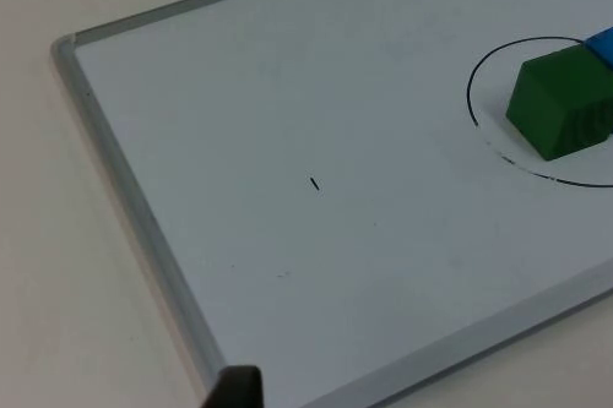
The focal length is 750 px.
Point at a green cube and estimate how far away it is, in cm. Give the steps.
Pixel: (568, 101)
Edge pixels: (526, 62), (604, 140)
Apparent size = √((604 − 526)² + (140 − 62)²) = 110 px
Physical size ≈ 7.6 cm
Distance = focal length × physical size / apparent size = 750 × 7.6 / 110 = 51.8 cm
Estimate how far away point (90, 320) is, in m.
0.446
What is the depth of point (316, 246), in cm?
47.1
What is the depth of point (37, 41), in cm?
62.1
